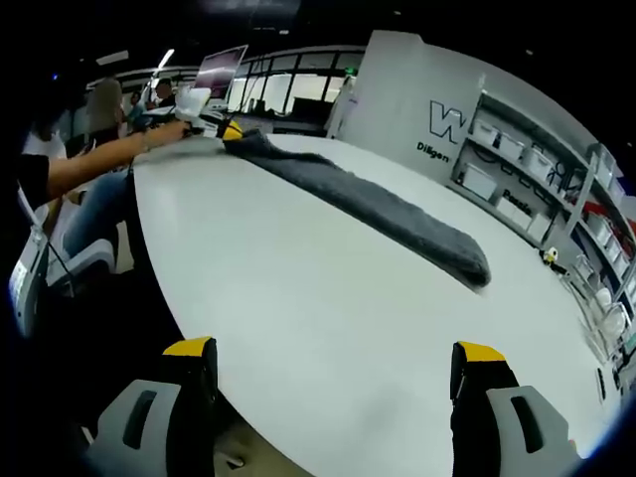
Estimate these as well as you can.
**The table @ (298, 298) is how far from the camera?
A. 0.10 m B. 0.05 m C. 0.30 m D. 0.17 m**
D

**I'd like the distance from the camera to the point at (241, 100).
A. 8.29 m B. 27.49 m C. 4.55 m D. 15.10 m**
C

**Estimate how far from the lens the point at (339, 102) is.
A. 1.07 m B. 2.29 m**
B

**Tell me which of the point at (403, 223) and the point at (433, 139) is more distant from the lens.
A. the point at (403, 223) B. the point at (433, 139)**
B

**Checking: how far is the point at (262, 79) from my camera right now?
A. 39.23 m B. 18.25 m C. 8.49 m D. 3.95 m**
D

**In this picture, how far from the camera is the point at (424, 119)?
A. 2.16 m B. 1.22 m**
A

